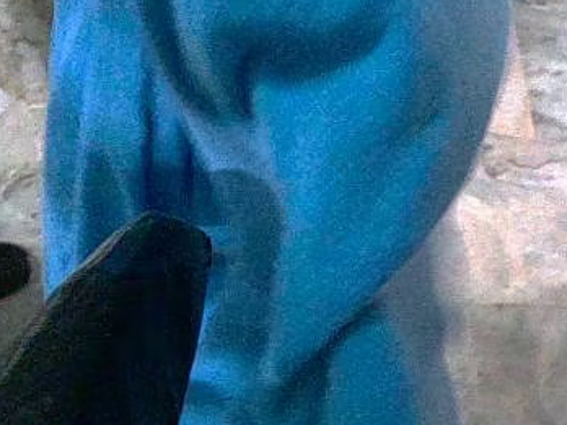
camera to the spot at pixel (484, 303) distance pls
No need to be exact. ~93 centimeters
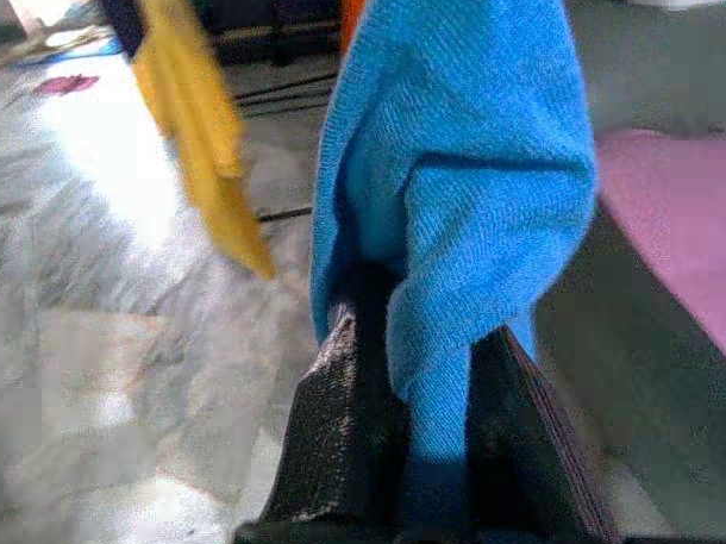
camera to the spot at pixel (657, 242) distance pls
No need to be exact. ~58 centimeters
